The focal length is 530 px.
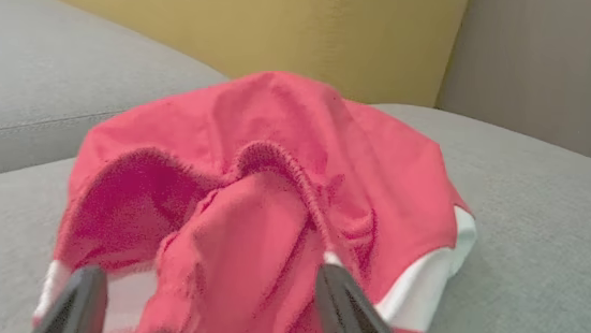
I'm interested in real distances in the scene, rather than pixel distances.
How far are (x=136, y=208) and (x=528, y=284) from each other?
229 mm

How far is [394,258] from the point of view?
209mm

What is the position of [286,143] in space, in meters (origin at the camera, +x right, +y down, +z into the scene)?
(-0.005, -0.010, 0.253)

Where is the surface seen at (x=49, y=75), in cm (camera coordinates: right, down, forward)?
(-28.6, -10.8, 59.6)

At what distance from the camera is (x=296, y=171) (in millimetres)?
211

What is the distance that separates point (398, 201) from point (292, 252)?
6.1 cm

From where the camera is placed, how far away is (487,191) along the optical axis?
43.2cm

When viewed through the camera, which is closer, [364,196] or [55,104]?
[364,196]

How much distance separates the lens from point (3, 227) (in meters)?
0.266

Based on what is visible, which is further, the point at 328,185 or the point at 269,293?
the point at 328,185

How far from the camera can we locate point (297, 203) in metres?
0.210

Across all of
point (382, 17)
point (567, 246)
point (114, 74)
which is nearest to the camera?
point (567, 246)

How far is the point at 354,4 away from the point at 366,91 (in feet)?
0.398

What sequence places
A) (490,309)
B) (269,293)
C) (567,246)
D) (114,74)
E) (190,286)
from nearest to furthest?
(190,286)
(269,293)
(490,309)
(567,246)
(114,74)

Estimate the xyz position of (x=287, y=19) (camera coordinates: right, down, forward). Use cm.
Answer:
(-1.3, -19.7, 75.5)

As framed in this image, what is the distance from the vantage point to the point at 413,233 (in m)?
0.218

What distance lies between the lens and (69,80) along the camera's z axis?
0.603 meters

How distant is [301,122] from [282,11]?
1.767ft

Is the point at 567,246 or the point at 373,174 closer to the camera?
the point at 373,174

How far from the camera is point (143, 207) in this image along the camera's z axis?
21.1 centimetres

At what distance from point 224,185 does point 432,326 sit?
126 mm

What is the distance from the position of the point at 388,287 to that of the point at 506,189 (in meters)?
0.278

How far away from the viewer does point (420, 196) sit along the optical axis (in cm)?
24.9
